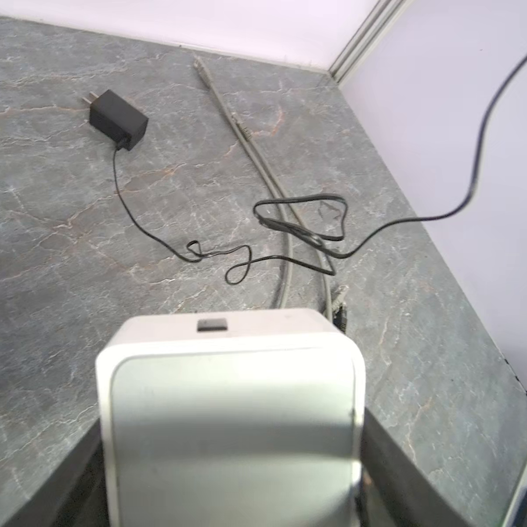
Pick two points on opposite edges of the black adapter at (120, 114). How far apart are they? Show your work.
True size ≈ 4.1 cm
Opposite edges: (104, 134), (130, 104)
Size in pixels = √((130 − 104)² + (134 − 104)²) = 40 px
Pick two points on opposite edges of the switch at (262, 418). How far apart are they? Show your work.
True size ≈ 6.9 cm
Opposite edges: (100, 418), (363, 418)
Size in pixels = 363 − 100 = 263 px
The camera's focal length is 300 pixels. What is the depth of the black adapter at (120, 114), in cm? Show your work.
Distance from the camera = focal length × true size / size in pixels = 300 × 4.1 / 40 = 30.8 cm
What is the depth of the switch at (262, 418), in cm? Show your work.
Distance from the camera = focal length × true size / size in pixels = 300 × 6.9 / 263 = 7.9 cm
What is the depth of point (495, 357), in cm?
48.5
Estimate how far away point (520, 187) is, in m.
0.495
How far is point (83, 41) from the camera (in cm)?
36.2
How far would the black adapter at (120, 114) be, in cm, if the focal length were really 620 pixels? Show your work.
Distance from the camera = focal length × true size / size in pixels = 620 × 4.1 / 40 = 63.5 cm
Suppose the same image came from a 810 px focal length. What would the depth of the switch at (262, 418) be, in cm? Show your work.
Distance from the camera = focal length × true size / size in pixels = 810 × 6.9 / 263 = 21.3 cm
